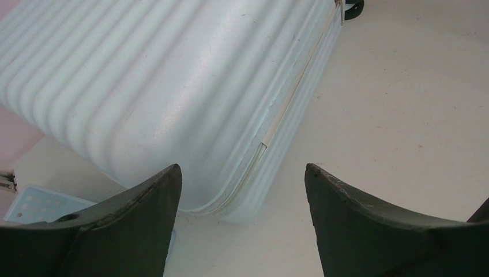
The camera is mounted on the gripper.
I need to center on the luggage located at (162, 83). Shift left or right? left
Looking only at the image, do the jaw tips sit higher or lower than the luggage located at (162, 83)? lower
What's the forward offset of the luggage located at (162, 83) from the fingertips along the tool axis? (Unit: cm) 6.5
